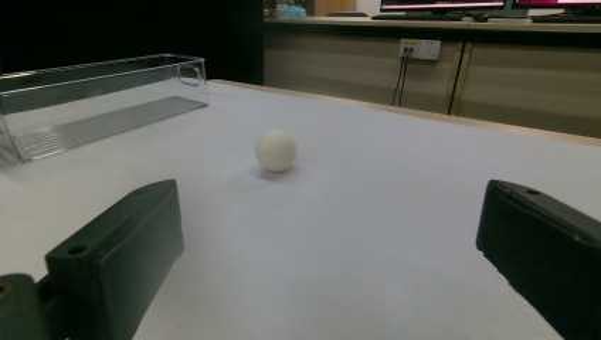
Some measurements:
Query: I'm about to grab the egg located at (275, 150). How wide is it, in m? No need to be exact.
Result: 0.04 m
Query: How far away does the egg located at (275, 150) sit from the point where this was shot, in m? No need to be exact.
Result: 0.28 m
